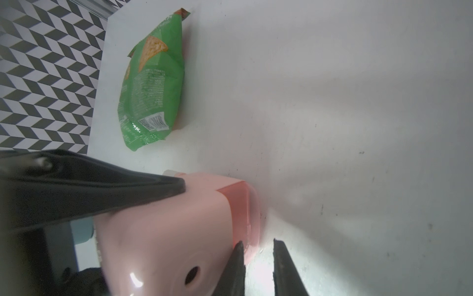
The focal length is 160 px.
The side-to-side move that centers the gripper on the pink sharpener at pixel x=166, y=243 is 38 mm to the left.
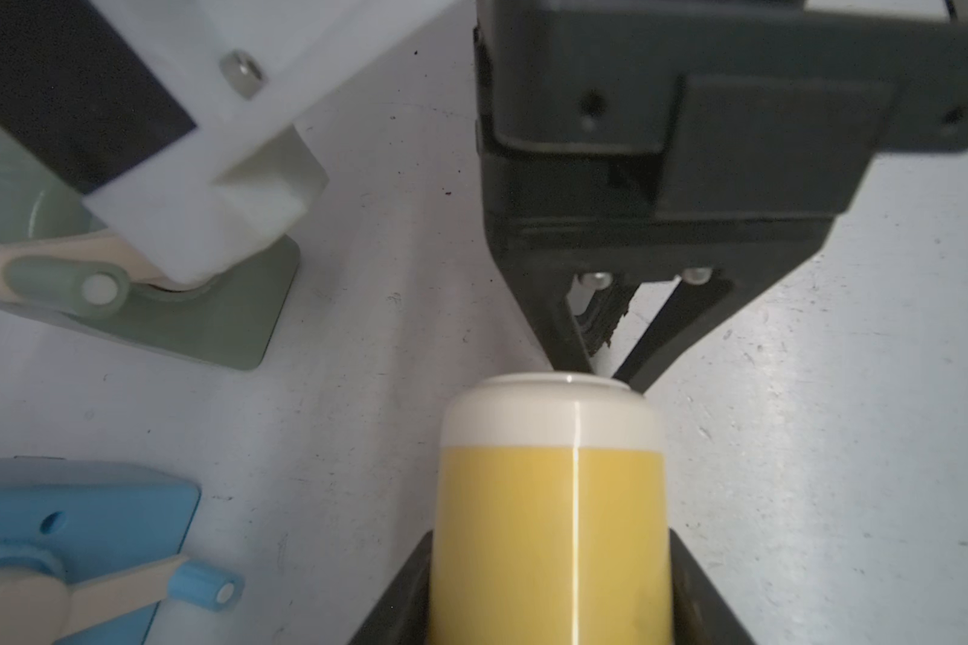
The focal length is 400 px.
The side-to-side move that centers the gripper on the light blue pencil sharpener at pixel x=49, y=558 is 131 mm to the left.
